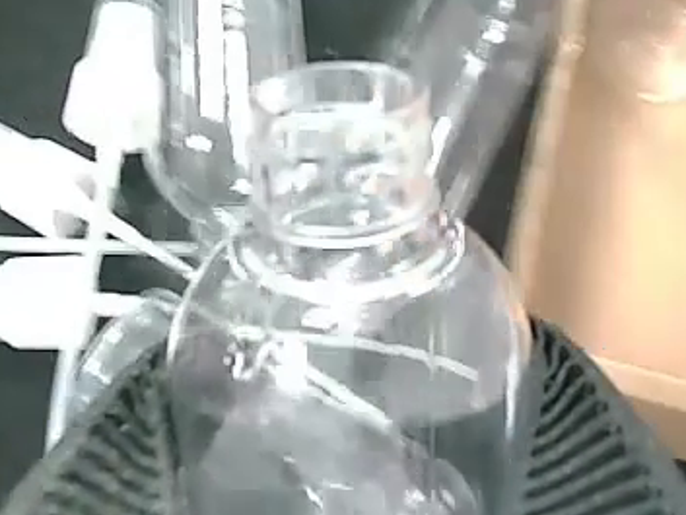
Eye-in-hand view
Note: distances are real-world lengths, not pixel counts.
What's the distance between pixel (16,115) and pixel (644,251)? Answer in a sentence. Pixel (16,115) and pixel (644,251) are 0.206 metres apart.
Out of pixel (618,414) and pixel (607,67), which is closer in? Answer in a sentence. For pixel (618,414) versus pixel (607,67), closer to the camera is pixel (618,414).
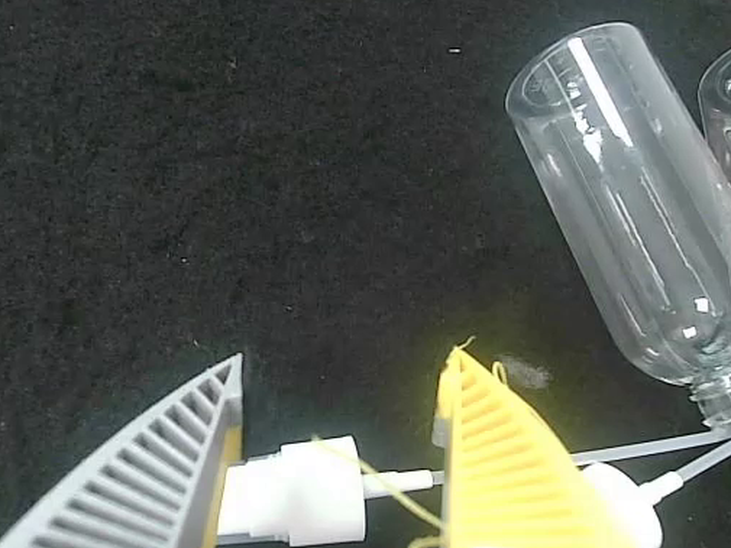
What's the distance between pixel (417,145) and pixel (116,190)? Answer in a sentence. Pixel (417,145) and pixel (116,190) are 0.090 metres apart.
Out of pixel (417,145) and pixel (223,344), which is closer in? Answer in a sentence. For pixel (417,145) versus pixel (223,344), closer to the camera is pixel (223,344).
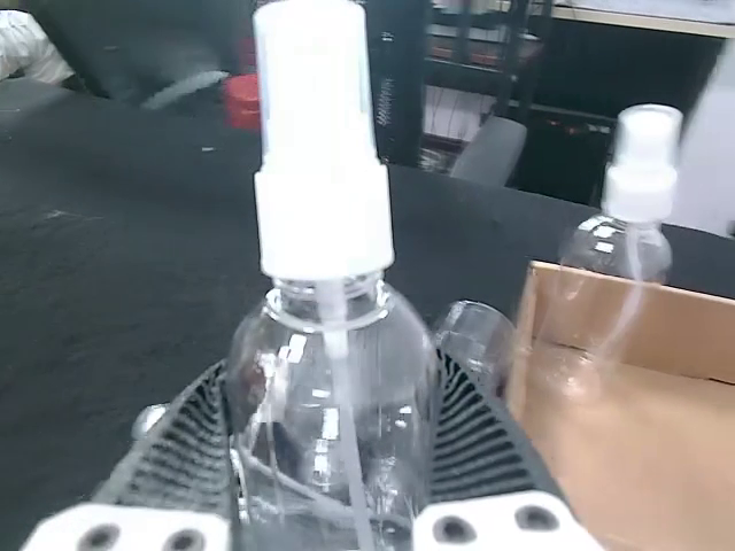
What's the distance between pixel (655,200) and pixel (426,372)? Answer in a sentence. Pixel (655,200) and pixel (426,372) are 0.154 metres apart.
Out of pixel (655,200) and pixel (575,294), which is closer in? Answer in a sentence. For pixel (655,200) versus pixel (575,294), closer to the camera is pixel (655,200).
